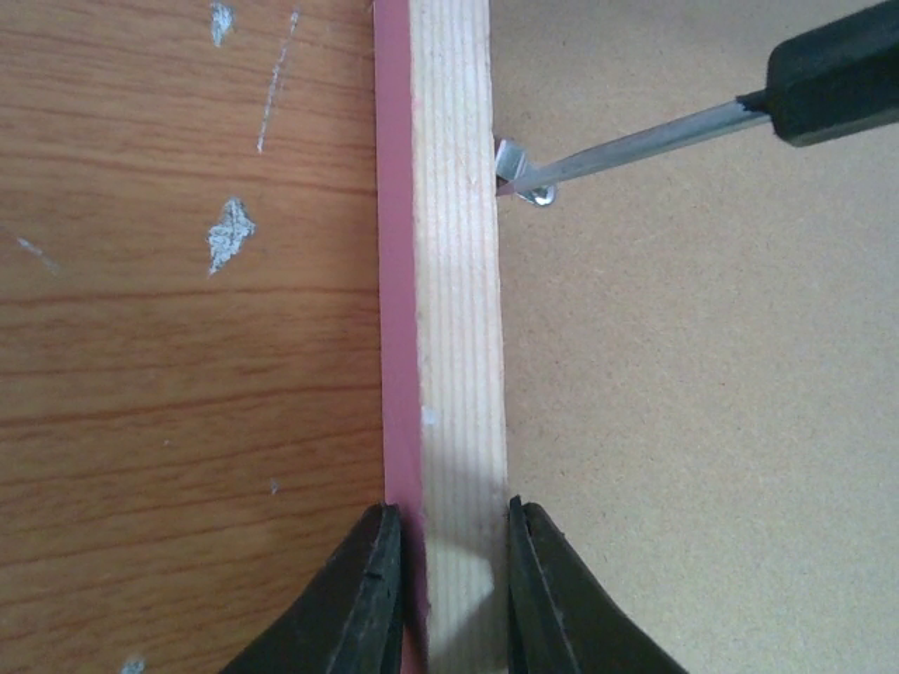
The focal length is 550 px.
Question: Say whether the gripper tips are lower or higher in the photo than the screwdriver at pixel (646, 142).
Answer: In the photo, the gripper tips appear lower than the screwdriver at pixel (646, 142).

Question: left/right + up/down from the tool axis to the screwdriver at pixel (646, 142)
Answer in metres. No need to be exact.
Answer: The horizontal and vertical correction to target the screwdriver at pixel (646, 142) is 0.03 m to the right and 0.06 m up.

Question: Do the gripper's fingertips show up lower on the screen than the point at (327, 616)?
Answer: No.

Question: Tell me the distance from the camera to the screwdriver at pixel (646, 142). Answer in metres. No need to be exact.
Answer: From the look of it, the screwdriver at pixel (646, 142) is 0.08 m from the camera.

